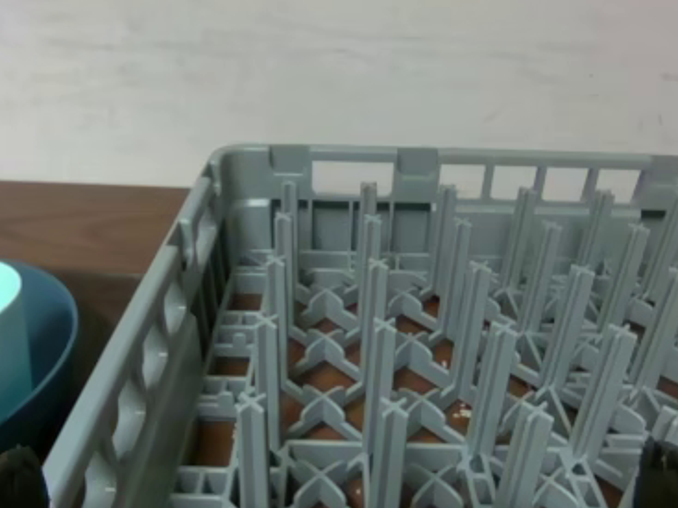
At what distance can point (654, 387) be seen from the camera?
0.340 meters

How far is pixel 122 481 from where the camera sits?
216mm

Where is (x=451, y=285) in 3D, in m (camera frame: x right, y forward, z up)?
(0.074, 0.394, -0.021)

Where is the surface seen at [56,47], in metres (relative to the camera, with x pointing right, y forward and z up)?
(-0.261, 0.554, 0.191)

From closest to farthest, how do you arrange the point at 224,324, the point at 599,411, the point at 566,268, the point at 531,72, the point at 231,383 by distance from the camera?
the point at 599,411
the point at 231,383
the point at 224,324
the point at 566,268
the point at 531,72

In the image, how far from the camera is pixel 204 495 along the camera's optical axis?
269 millimetres

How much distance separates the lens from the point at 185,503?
0.266 metres

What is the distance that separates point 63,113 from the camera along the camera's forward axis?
1.909 ft

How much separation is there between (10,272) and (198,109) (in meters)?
0.322

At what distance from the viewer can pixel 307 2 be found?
52.6cm

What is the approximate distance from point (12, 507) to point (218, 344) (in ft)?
0.944

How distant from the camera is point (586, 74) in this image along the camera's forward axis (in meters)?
0.538

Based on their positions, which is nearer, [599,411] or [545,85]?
[599,411]

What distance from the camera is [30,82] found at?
0.570 m

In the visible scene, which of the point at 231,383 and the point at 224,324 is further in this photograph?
the point at 224,324

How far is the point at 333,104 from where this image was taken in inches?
22.17

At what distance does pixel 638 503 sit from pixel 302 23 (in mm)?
511

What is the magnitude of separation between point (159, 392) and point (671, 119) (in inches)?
20.18

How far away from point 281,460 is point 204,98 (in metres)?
0.388

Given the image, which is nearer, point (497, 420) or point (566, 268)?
point (497, 420)

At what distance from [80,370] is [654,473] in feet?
1.068

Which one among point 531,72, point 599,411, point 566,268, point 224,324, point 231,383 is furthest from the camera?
point 531,72

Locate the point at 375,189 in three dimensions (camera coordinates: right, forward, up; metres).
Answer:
(0.026, 0.429, 0.046)
